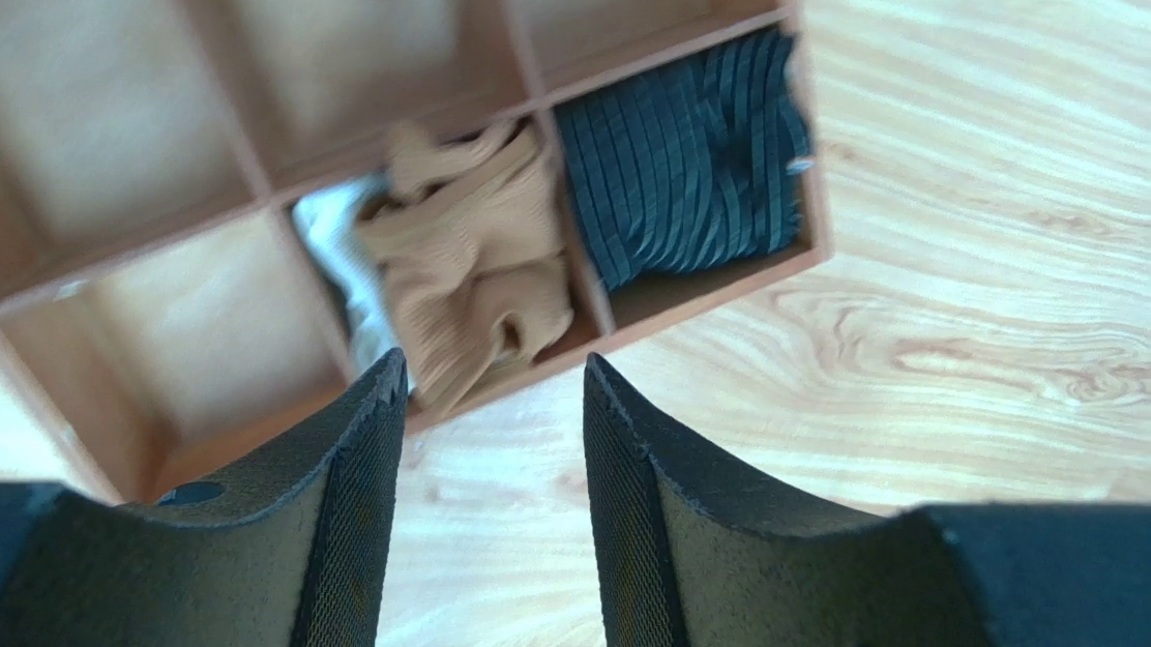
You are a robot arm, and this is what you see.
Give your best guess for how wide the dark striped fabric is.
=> 7.8 cm.
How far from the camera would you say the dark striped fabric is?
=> 20.7 cm.
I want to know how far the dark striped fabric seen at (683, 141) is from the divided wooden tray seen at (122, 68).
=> 17.5 cm.
